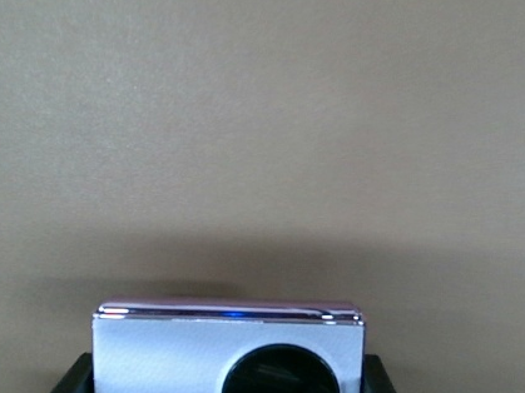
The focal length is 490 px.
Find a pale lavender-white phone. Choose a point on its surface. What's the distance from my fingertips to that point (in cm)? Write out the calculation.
Where the fingertips would meet: pixel (230, 371), depth ~ 16.4 cm
Pale lavender-white phone: pixel (228, 391), depth ~ 12.6 cm
Forward = object depth - fingertip depth = 12.6 - 16.4 = -3.8 cm
Right of the fingertips ~ 0.2 cm
Down from the fingertips ~ -1.0 cm
Distance = sqrt(forward**2 + right**2 + down**2) = sqrt((-3.8)**2 + 0.2**2 + (-1.0)**2) = 3.9 cm
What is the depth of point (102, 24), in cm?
16.9
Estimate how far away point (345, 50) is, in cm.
17.7
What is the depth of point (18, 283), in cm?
16.9
